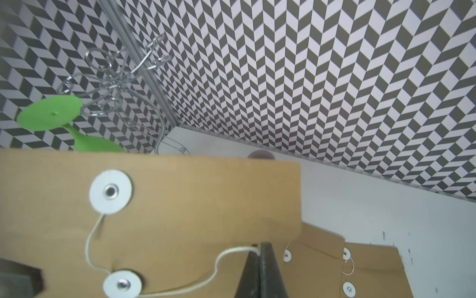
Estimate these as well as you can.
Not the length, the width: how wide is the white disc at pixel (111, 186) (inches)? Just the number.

0.8

